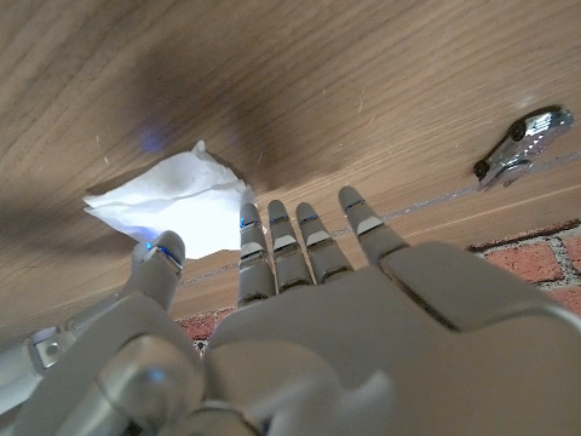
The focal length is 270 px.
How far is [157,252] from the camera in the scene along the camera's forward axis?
113mm

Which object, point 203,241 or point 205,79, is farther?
point 203,241

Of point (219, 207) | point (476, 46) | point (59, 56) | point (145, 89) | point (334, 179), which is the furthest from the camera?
point (334, 179)

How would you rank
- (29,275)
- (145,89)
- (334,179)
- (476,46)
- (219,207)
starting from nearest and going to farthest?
1. (145,89)
2. (476,46)
3. (219,207)
4. (334,179)
5. (29,275)

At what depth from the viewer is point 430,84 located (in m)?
0.161

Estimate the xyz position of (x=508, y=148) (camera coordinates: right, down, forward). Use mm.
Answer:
(157, -46, 220)

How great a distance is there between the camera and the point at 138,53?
4.20 inches

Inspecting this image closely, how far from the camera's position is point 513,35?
0.147m

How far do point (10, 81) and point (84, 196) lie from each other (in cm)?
8.9

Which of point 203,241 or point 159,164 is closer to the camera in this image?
point 159,164

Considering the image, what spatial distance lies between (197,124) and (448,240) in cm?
44.6

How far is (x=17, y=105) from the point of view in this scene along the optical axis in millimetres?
111

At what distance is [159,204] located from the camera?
175mm

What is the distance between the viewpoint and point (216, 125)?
0.490 feet

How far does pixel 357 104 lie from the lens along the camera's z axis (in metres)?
0.162

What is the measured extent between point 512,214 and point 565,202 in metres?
0.058

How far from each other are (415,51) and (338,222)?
0.187m

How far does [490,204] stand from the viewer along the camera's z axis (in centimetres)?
35.0

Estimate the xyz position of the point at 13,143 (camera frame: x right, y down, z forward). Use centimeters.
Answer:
(-14.8, -3.7, 12.7)

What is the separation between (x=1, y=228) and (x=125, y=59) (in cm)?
19.2

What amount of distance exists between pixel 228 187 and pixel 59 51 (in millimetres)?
104

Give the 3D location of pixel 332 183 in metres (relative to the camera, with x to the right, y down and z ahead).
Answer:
(0.033, -0.026, 0.233)

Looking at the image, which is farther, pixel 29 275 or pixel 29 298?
pixel 29 298
